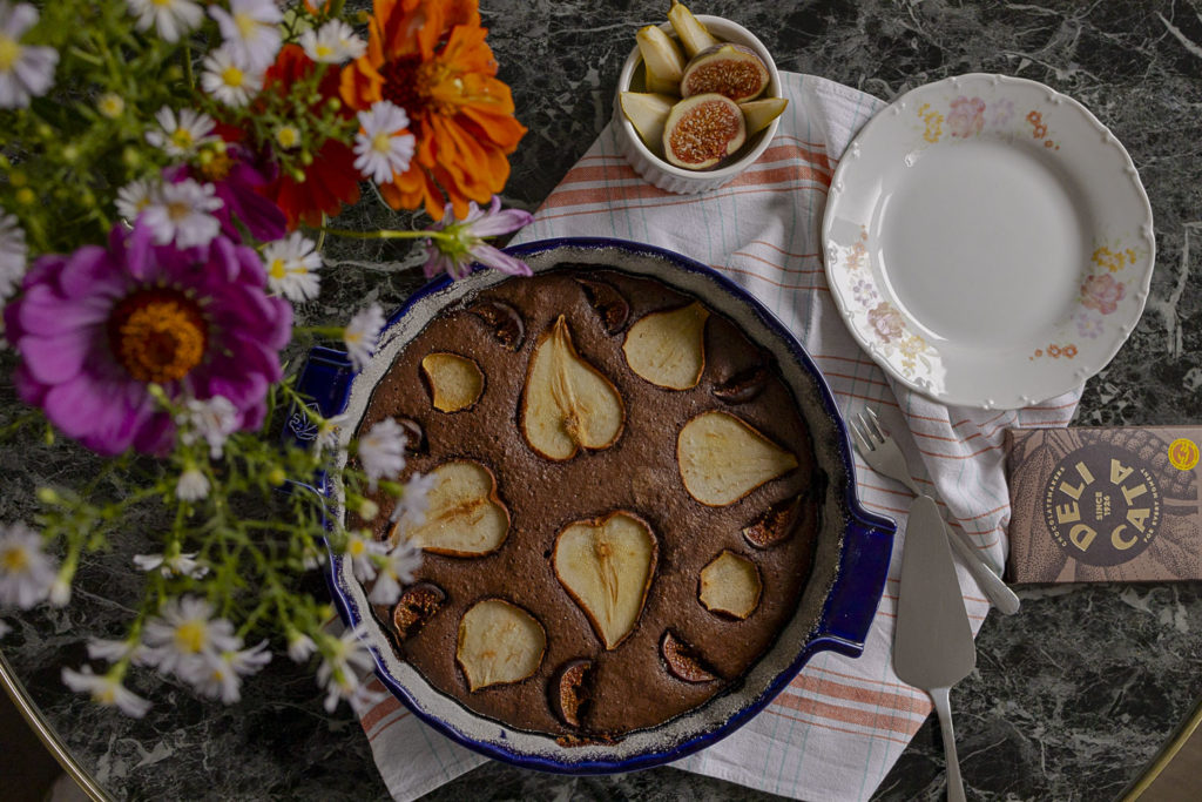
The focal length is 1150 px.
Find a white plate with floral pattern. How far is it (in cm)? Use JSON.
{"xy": [988, 241], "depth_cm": 67.6}
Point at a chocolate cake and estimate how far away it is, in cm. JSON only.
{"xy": [595, 503], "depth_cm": 61.6}
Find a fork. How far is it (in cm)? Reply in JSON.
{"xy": [899, 471], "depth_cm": 65.0}
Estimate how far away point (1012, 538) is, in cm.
66.7
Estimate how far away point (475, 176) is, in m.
0.45
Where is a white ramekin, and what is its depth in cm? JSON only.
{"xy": [670, 170], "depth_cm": 61.7}
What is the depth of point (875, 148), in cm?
65.8
